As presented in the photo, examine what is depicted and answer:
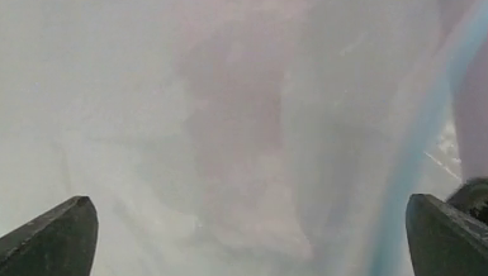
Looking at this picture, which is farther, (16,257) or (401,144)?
(401,144)

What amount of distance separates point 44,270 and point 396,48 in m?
0.534

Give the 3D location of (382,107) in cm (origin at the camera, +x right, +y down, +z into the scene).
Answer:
(14.4, -3.2, 56.5)

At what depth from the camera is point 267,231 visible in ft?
1.501

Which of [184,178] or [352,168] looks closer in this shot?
[184,178]

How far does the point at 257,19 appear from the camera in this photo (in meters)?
0.473

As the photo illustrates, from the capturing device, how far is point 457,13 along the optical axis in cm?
66.2

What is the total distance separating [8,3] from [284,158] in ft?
0.811

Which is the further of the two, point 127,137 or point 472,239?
point 127,137

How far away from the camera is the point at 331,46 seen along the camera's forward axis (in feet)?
1.728

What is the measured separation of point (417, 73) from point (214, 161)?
0.297m

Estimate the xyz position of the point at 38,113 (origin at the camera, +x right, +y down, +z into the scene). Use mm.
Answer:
(-131, -16, 351)

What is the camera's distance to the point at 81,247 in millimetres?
138

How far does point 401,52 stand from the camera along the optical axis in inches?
23.39

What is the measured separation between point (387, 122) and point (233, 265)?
0.239m

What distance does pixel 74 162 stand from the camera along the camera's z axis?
14.27 inches

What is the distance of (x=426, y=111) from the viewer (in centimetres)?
61.4

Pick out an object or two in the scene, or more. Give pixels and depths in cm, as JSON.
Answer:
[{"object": "bag wall", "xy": [223, 143], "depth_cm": 43.9}, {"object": "zipper strip", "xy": [439, 118], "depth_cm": 63.0}]
